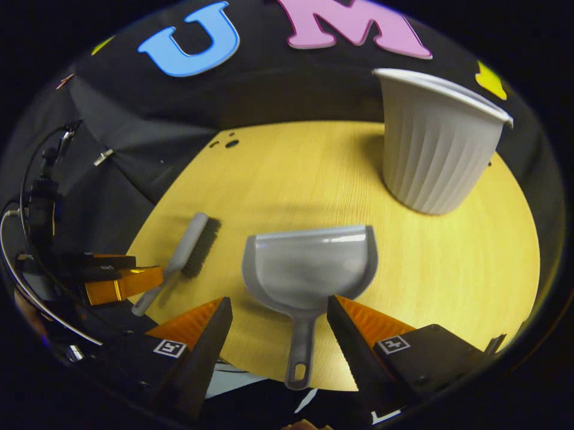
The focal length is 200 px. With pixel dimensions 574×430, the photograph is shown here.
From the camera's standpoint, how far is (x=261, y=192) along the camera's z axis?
1.362 ft

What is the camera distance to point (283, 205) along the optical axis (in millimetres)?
380

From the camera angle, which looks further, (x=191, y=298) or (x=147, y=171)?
(x=147, y=171)

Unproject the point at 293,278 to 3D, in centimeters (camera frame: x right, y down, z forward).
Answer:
(1.0, 10.5, 26.6)

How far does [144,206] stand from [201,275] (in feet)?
2.280

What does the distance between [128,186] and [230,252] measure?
69.5cm

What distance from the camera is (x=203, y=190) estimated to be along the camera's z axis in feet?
1.537

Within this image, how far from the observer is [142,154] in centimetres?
59.4

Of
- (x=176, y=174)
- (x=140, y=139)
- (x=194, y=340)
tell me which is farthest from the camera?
(x=176, y=174)

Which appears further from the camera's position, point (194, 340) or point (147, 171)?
point (147, 171)

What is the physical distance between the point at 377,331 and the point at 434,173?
0.765ft

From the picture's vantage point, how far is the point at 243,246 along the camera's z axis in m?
0.337

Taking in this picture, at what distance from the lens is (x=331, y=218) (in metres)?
0.333

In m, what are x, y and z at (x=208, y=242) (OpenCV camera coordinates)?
(-0.159, 0.062, 0.361)

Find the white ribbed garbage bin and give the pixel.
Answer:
[434,149]

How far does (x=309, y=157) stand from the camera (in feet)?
1.462

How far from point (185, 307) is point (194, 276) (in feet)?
0.236

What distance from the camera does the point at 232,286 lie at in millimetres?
291
